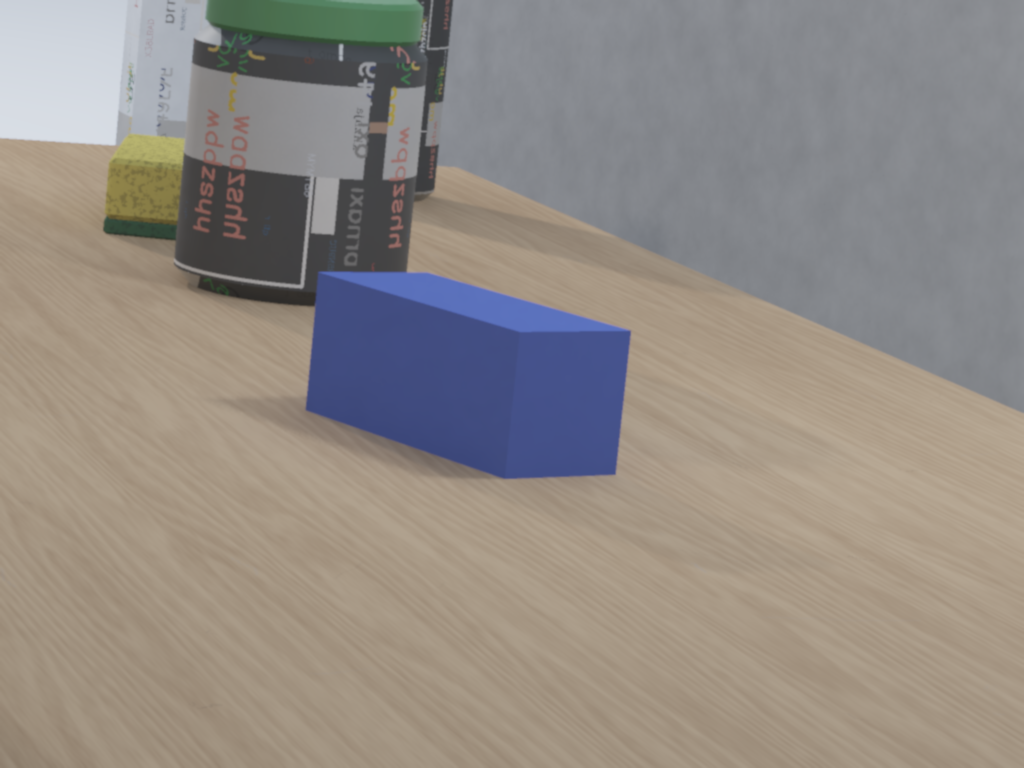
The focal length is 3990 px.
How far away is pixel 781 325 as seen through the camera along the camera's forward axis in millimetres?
1479

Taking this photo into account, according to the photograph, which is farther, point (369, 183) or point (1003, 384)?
point (1003, 384)

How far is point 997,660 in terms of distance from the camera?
0.949 m

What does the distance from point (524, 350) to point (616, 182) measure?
4546mm

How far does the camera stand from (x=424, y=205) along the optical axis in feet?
5.699

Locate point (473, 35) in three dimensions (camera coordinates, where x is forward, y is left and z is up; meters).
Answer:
(6.008, 0.058, 0.525)

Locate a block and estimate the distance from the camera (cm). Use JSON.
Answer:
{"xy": [468, 374], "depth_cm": 112.8}

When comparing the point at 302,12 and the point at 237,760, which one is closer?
the point at 237,760

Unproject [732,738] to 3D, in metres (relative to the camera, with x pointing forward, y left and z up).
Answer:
(0.847, -0.047, -0.075)

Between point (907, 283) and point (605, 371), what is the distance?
12.910 ft

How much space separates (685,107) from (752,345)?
4.089 m

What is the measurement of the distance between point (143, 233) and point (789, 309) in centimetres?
376.1

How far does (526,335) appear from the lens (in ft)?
3.643

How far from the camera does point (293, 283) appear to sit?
1396 millimetres

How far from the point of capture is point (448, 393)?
113.6 centimetres

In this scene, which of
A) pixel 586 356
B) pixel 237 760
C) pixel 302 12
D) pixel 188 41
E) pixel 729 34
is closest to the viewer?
pixel 237 760

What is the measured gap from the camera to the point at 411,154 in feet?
4.648

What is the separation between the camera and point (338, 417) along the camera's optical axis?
117.9 centimetres
